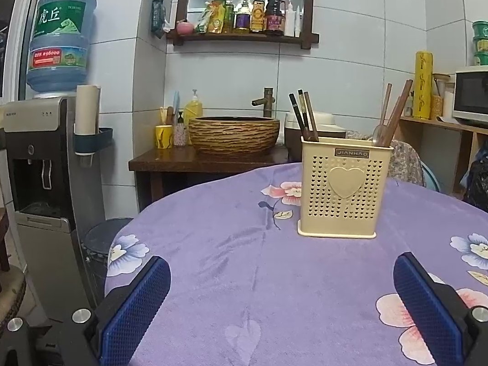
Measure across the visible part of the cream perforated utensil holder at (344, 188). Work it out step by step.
True size ~ 13.0 cm
Edges: (301, 185), (383, 191)
Size in the image = sqrt((383 - 301)**2 + (191 - 185)**2) = 82 px
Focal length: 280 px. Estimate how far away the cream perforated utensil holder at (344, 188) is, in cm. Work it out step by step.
Depth = focal length * true size / size in the image = 280 * 13.0 / 82 = 44.4 cm
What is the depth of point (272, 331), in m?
0.242
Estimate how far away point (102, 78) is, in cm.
89.0
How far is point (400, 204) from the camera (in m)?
0.593
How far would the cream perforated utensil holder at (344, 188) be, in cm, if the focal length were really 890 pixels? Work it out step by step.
Depth = focal length * true size / size in the image = 890 * 13.0 / 82 = 141.1 cm
